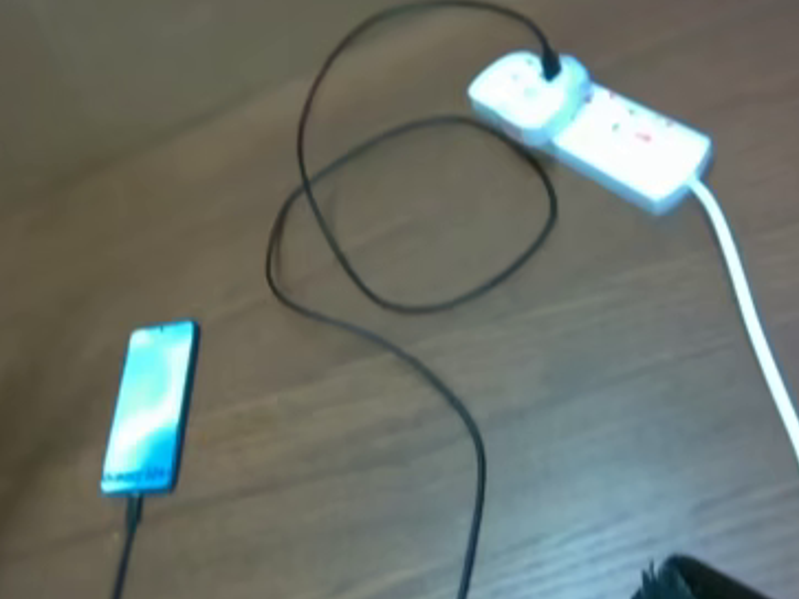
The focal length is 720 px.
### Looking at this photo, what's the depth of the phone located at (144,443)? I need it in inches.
It's 24.1 in away.

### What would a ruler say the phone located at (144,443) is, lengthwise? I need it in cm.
Roughly 15.8 cm.

